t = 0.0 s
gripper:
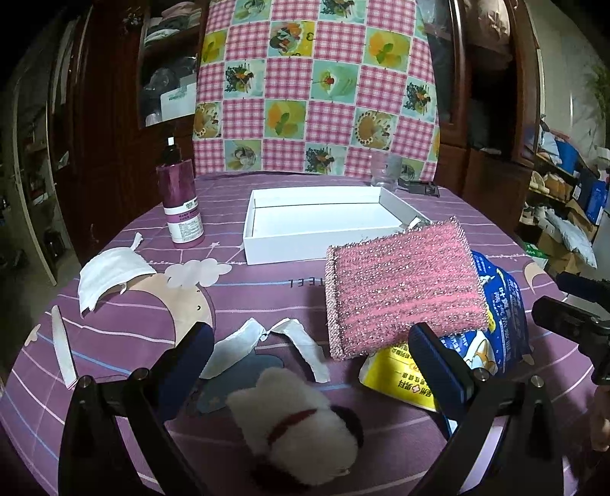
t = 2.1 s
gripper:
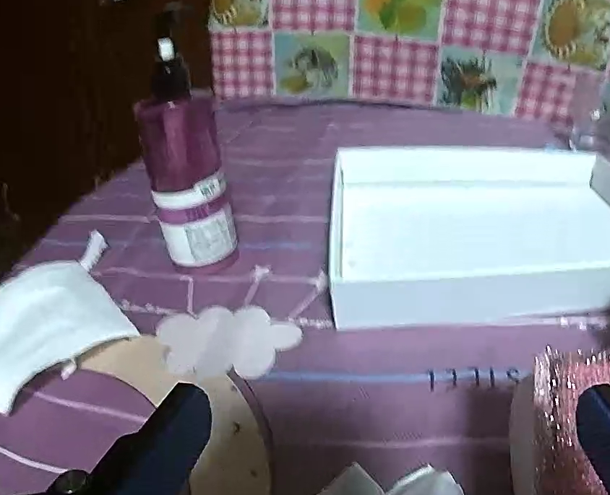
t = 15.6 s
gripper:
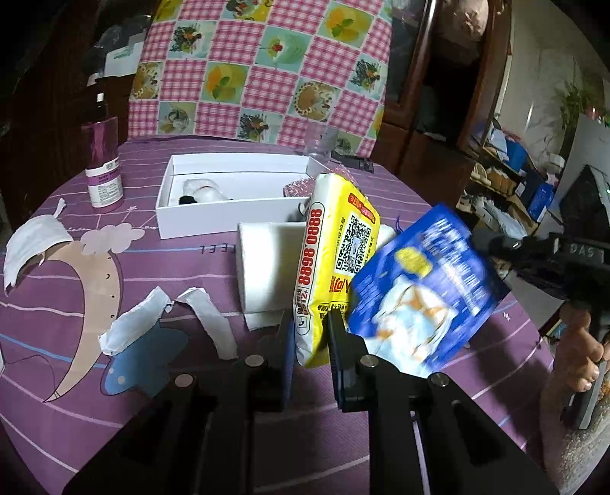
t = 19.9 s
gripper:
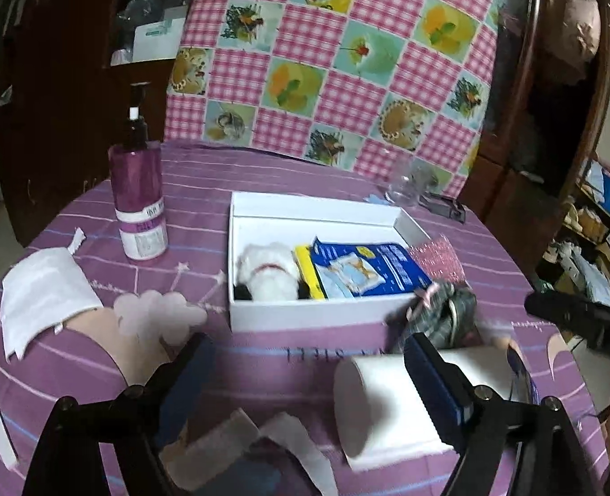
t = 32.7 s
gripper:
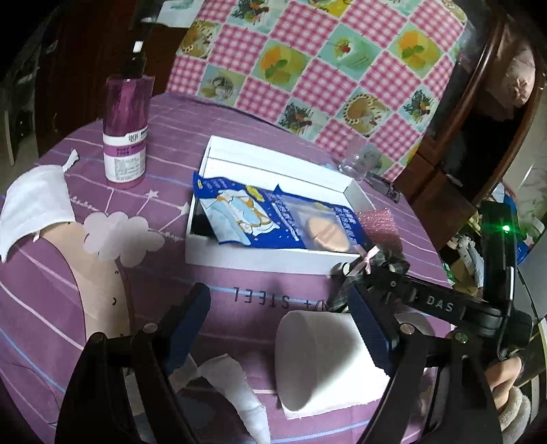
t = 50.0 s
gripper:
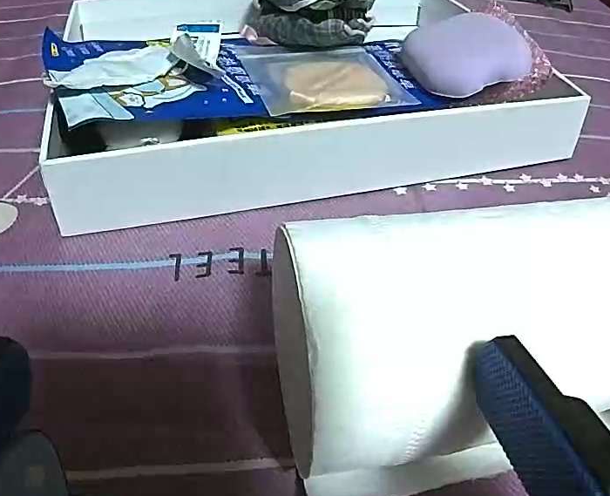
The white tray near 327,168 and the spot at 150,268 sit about 8.4 cm from each other.
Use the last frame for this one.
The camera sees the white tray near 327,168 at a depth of 22.4 cm.
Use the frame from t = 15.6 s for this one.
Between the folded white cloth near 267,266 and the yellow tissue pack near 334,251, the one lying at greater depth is the folded white cloth.
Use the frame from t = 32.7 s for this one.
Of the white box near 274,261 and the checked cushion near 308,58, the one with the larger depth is the checked cushion.
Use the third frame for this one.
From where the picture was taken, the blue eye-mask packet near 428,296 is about 14.0 cm away.
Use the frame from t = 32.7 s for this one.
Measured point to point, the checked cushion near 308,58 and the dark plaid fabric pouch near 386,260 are 47.8 cm apart.
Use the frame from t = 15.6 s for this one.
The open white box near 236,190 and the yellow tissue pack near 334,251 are 27.5 cm apart.
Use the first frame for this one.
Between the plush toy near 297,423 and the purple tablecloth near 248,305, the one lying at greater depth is the purple tablecloth.
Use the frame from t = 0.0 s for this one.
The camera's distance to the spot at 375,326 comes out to 12.8 cm.
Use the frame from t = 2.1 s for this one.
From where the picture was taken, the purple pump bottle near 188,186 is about 29.3 cm away.
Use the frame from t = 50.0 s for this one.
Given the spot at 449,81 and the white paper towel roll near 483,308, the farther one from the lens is the spot at 449,81.
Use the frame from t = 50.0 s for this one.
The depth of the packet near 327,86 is 24.2 cm.
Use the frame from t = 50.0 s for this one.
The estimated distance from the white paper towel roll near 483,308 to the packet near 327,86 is 15.3 cm.
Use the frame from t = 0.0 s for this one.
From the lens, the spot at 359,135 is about 58.2 cm away.
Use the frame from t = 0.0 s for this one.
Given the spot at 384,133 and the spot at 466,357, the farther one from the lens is the spot at 384,133.
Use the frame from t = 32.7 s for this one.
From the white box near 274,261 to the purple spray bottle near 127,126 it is 20.2 cm.
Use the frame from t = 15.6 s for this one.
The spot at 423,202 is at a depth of 50.5 cm.
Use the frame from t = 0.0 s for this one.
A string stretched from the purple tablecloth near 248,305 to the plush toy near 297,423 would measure 14.3 cm.
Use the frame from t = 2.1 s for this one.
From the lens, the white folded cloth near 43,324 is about 26.9 cm away.
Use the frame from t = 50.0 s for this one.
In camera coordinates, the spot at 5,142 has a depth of 25.5 cm.
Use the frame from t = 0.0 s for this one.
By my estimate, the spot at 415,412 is 13.1 cm from the camera.
